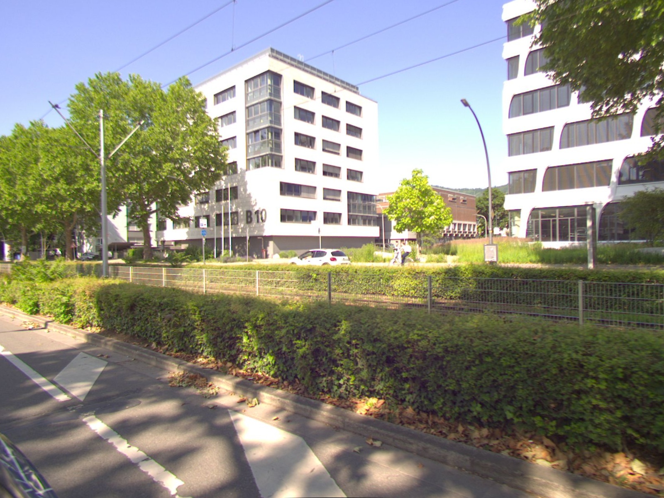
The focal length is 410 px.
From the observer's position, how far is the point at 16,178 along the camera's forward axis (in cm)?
5832

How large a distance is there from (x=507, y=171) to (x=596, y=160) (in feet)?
23.8

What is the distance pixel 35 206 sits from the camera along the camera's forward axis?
5717 centimetres

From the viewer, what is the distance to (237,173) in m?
54.6

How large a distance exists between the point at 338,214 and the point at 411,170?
1059 inches

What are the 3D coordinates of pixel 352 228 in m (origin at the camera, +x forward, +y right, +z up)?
(62.04, 3.17, 2.96)

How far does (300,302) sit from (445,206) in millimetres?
24454

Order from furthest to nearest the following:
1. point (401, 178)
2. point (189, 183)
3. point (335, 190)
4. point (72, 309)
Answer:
1. point (335, 190)
2. point (189, 183)
3. point (401, 178)
4. point (72, 309)

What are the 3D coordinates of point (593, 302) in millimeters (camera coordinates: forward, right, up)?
(8707, 5561, -1106)

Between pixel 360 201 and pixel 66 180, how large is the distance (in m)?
38.4

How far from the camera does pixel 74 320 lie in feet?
28.8

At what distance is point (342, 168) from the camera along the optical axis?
60.5 m

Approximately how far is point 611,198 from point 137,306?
3743 cm

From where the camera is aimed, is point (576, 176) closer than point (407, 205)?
No

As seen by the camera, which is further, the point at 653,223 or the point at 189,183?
the point at 189,183

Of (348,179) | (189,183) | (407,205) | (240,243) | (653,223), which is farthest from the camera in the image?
(348,179)

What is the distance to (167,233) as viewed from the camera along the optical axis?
6749 centimetres

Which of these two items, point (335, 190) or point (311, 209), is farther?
point (335, 190)

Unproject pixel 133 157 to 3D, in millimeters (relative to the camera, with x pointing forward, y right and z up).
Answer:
(39240, -18674, 8322)

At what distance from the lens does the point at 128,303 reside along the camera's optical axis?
699 cm

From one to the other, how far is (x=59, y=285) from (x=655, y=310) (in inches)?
492

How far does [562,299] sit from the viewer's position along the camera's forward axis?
912 centimetres

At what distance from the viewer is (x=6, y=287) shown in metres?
12.5
